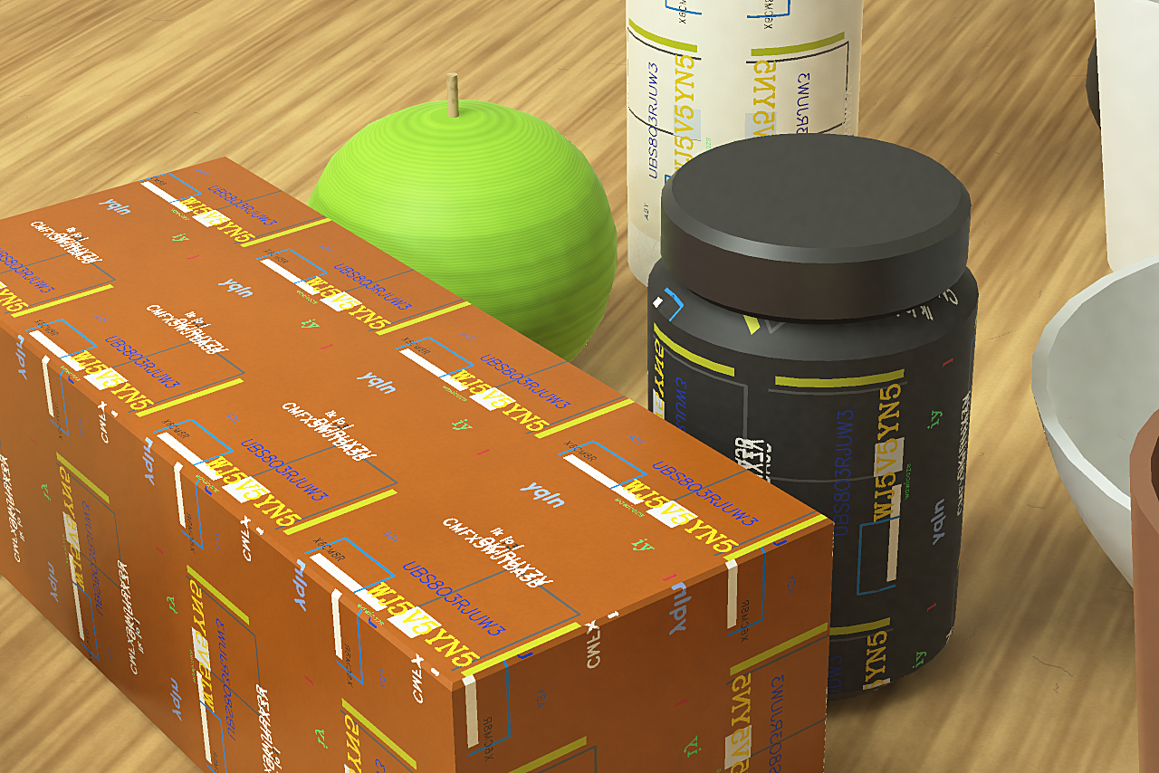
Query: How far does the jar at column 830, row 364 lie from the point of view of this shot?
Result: Close to 422 millimetres.
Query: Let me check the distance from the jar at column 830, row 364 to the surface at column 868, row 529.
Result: It comes to 36 millimetres.
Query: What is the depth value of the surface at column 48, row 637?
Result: Looks like 488 millimetres.
